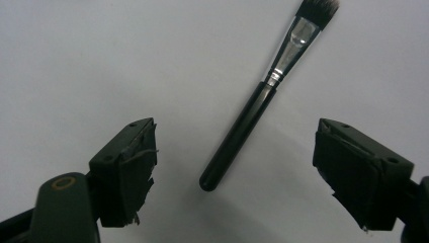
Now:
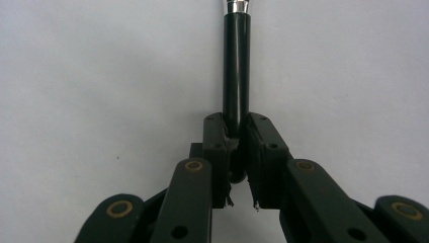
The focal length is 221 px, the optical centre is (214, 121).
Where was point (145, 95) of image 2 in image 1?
[172, 141]
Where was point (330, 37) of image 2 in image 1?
[309, 94]
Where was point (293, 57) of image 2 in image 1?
[284, 109]
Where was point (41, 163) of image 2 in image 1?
hidden
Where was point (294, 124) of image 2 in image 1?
[288, 159]
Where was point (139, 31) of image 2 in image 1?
[167, 94]
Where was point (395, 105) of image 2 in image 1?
hidden
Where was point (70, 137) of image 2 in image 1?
hidden
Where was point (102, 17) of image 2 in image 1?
[140, 85]
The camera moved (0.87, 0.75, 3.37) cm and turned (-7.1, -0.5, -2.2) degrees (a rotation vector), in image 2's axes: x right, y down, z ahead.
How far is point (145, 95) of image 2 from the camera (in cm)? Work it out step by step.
Match in image 1: (172, 141)
Lens distortion: small
Corrected for the turn = (172, 141) rotated by (7.1, 0.5, 2.2) degrees = (174, 112)
Disparity in x = 174 - 145 = 29 px
Pixels from centre = 174 - 214 = -40 px
Depth = (focal length × move right - pixels from centre × move ahead) / disparity = (221 × 0.87 - (-40) × 3.37) / 29 = (192.27 - (-134.8)) / 29 = 327.07 / 29 = 11.3 cm
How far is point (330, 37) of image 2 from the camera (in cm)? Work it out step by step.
Match in image 1: (309, 94)
Lens distortion: small
Corrected for the turn = (309, 94) rotated by (7.1, 0.5, 2.2) degrees = (315, 69)
Disparity in y = 69 - 37 = 32 px
Pixels from centre = 69 - 121 = -52 px
Depth = (focal length × move down - pixels from centre × move ahead) / disparity = (221 × 0.75 - (-52) × 3.37) / 32 = (165.75 - (-175.24)) / 32 = 340.99 / 32 = 10.7 cm
